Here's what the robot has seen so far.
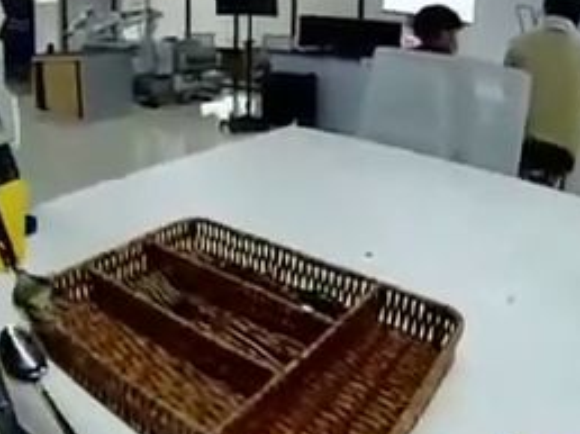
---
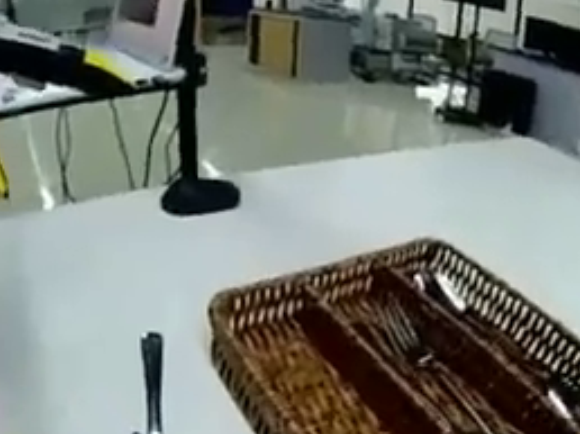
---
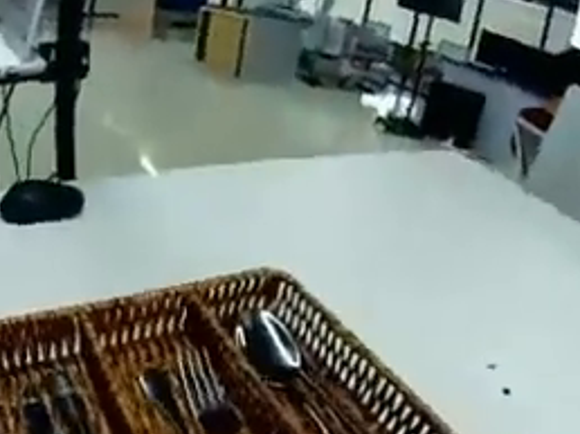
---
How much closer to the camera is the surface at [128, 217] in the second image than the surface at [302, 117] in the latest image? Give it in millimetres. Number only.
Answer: 3804
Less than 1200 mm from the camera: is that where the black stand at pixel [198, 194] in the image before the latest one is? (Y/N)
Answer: Y.
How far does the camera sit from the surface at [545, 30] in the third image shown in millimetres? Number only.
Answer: 4615
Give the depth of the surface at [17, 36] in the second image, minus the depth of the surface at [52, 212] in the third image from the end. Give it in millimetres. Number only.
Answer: -411
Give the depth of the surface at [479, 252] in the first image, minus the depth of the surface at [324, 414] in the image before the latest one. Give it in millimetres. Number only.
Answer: 333
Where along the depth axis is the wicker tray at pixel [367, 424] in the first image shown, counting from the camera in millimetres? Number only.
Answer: 344
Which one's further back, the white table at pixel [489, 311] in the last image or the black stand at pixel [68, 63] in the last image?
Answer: black stand
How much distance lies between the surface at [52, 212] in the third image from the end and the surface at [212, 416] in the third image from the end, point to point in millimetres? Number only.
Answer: 512
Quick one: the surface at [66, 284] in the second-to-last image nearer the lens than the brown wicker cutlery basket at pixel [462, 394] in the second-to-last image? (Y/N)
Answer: N.
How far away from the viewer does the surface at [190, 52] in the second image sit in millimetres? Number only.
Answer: 792
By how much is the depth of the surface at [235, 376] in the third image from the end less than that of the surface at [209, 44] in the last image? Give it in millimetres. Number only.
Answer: 4951
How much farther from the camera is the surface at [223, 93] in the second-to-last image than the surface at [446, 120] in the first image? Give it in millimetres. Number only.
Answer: 3472
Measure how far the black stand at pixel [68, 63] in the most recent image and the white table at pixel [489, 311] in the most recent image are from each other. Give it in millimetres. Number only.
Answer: 690
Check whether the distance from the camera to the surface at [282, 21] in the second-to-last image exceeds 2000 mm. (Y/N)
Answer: Y.
